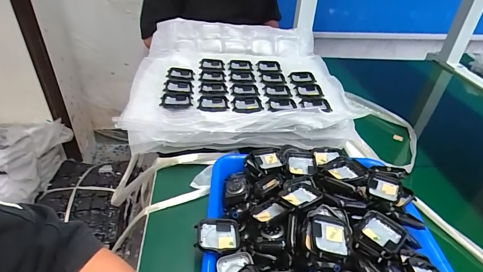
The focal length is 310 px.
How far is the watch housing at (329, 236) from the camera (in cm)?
30.2
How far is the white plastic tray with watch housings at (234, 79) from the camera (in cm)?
59.6
